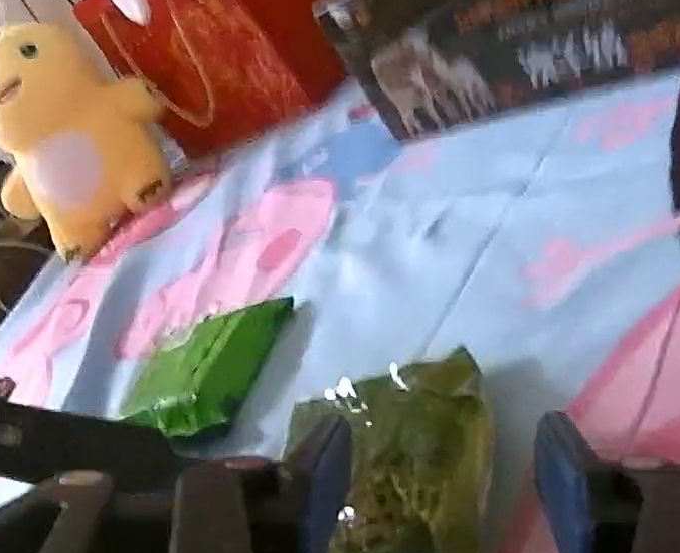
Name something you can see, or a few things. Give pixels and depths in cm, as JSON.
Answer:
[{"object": "olive-green snack packet", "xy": [407, 474], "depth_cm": 15.9}]

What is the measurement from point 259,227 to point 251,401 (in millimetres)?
162

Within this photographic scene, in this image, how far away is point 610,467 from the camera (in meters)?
0.094

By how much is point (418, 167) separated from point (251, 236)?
0.379ft

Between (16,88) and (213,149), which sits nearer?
(16,88)

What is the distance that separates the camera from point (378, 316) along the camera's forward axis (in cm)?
25.9

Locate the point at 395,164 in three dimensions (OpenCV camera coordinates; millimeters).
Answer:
(27, -54, 360)

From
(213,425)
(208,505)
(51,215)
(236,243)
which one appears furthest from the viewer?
(51,215)

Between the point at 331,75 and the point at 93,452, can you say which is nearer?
the point at 93,452

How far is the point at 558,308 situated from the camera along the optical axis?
199 mm

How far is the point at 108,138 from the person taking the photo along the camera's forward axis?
2.089 ft

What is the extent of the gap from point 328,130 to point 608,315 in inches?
13.07

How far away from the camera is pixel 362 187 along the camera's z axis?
363 mm

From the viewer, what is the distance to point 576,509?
9.4 centimetres

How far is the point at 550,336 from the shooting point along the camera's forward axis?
0.629ft

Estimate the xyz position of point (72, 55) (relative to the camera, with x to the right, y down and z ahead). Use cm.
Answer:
(-24.4, -19.4, 62.5)

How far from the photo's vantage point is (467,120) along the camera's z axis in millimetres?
342

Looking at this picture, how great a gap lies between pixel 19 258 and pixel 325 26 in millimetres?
697
